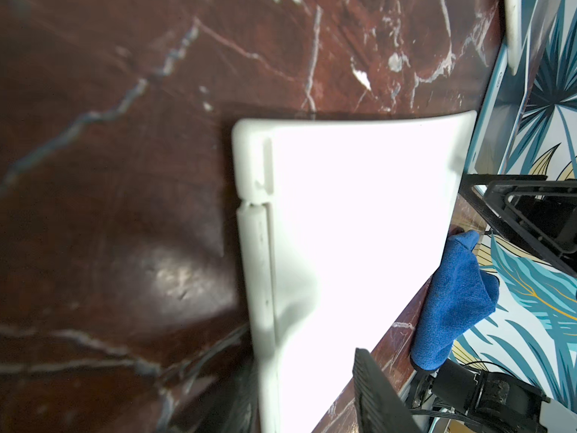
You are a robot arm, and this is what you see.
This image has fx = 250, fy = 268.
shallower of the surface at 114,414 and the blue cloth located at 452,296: the surface at 114,414
